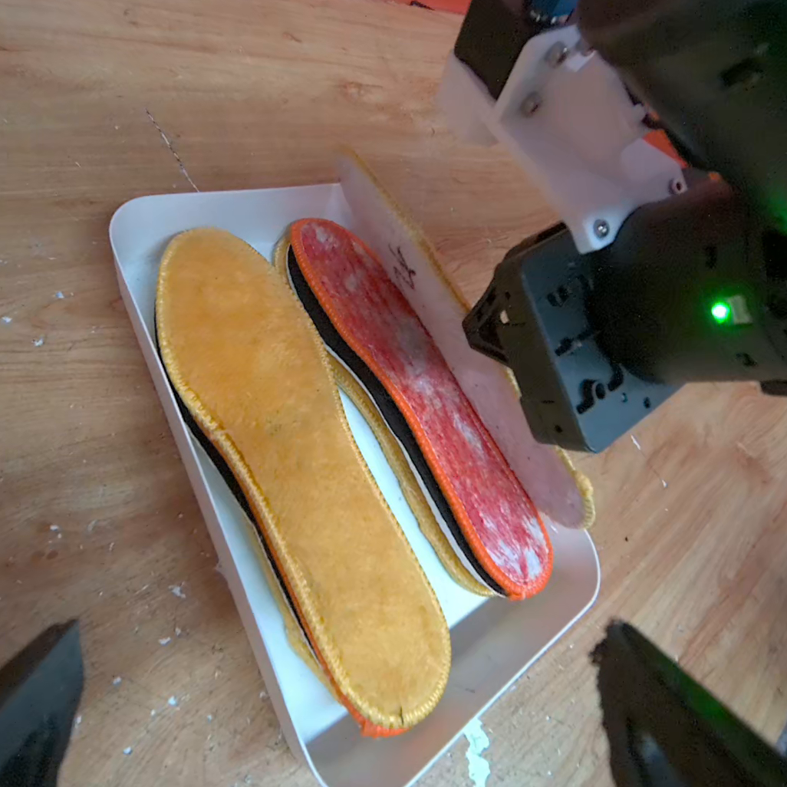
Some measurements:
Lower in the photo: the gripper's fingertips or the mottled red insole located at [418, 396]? The gripper's fingertips.
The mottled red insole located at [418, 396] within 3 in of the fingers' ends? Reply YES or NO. NO.
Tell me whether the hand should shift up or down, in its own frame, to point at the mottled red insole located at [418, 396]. down
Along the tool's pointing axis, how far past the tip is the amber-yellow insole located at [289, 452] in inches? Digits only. 5.0
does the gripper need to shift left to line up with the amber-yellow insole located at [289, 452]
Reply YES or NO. YES.
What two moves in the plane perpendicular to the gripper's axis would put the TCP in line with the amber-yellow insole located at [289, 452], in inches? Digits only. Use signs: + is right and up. -0.8, -2.1
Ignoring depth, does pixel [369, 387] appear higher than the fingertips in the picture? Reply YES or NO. YES.
